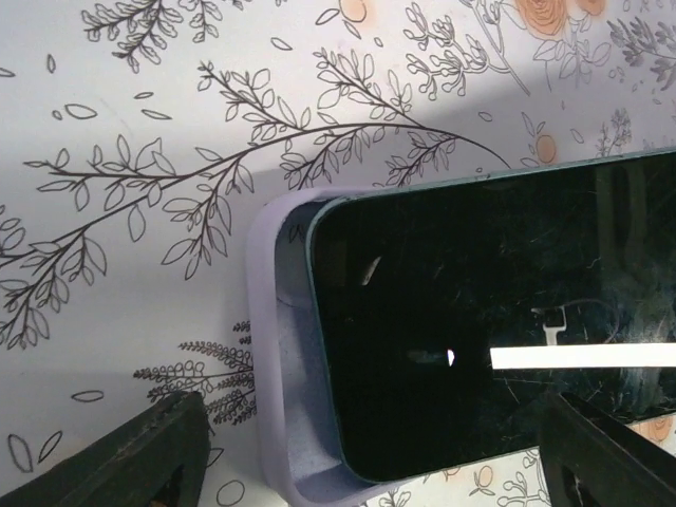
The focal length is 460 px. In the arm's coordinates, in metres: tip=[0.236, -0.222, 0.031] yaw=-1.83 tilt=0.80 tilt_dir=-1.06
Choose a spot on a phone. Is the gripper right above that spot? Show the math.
Phone: at (577, 254)
Going straight down, the gripper lands at: (348, 407)
Gap right in the image ≈ 0.048 m
Gap up in the image ≈ 0.034 m
Image right, in the arm's axes = (cos(yaw), sin(yaw)) = (cos(-1.83), sin(-1.83)) = (-0.256, -0.967)
Image up, in the arm's axes = (-sin(yaw), cos(yaw)) = (0.967, -0.256)
Move = gap right × image right + gap up × image up = 0.048 × (-0.256, -0.967) + 0.034 × (0.967, -0.256) = (0.021, -0.055) m
Target = tip + move = (0.236, -0.222) + (0.021, -0.055) = (0.257, -0.277) m
Distance to move = √(0.021² + (-0.055)²) = 0.059 m
Lined up (within 0.02 m)? 0.059 ≥ 0.02, so no
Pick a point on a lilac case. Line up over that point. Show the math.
Lilac case: at (310, 475)
Going straight down, the gripper lands at: (348, 407)
Gap right in the image ≈ -0.002 m
Gap up in the image ≈ -0.019 m
Image right, in the arm's axes = (cos(yaw), sin(yaw)) = (cos(-1.83), sin(-1.83)) = (-0.256, -0.967)
Image up, in the arm's axes = (-sin(yaw), cos(yaw)) = (0.967, -0.256)
Move = gap right × image right + gap up × image up = -0.002 × (-0.256, -0.967) + (-0.019) × (0.967, -0.256) = (-0.018, 0.007) m
Target = tip + move = (0.236, -0.222) + (-0.018, 0.007) = (0.218, -0.215) m
Distance to move = √((-0.018)² + 0.007²) = 0.019 m
Lined up already (within 0.02 m)? 0.019 < 0.02, so yes
